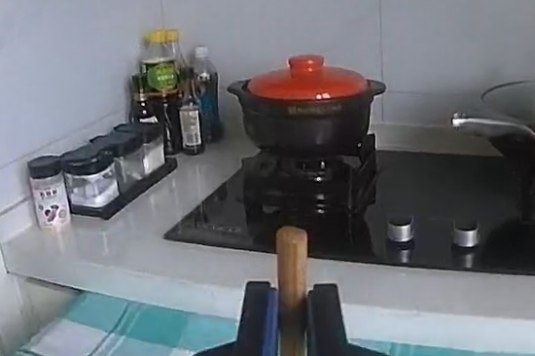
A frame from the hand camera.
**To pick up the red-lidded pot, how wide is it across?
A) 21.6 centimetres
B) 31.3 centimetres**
A

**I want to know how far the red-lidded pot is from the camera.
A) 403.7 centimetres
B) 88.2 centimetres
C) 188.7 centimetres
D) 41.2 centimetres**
B

